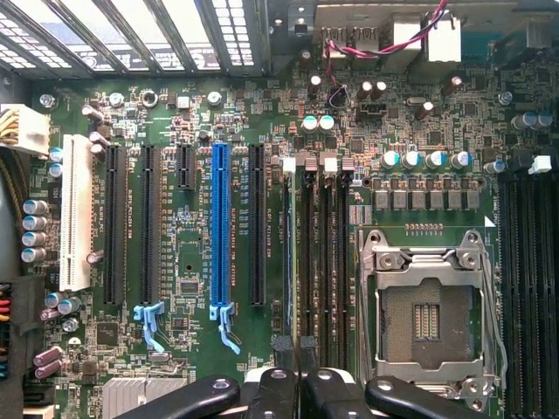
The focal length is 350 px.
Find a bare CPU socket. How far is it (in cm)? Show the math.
Position in the image: (428, 314)
Edges: (361, 309), (482, 309)
Size in pixels = 482 - 361 = 121 px
True size ~ 6.9 cm
Depth = focal length * true size / size in pixels = 350 * 6.9 / 121 = 20.0 cm
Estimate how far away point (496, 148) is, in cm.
20.0
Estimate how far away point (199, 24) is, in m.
0.156
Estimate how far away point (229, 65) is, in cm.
19.1
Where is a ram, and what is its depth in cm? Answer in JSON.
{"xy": [291, 252], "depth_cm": 19.4}
